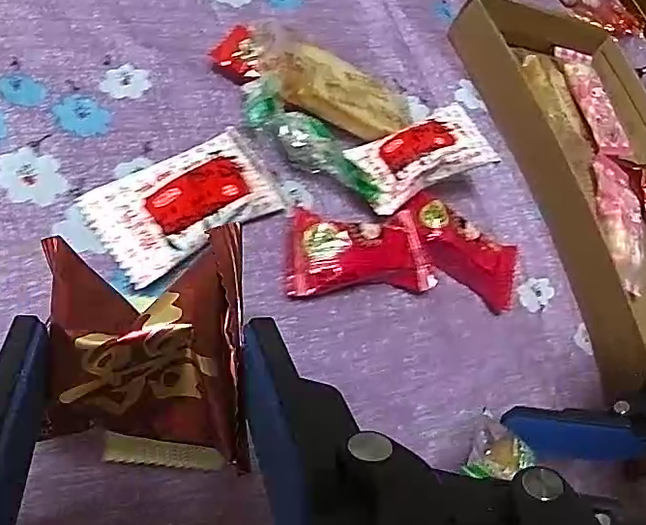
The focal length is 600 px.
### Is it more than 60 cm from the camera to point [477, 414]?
No.

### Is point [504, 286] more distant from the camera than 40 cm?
No.

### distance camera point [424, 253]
25.3 cm.

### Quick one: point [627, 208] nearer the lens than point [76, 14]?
No.

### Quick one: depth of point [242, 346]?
11.7 cm.

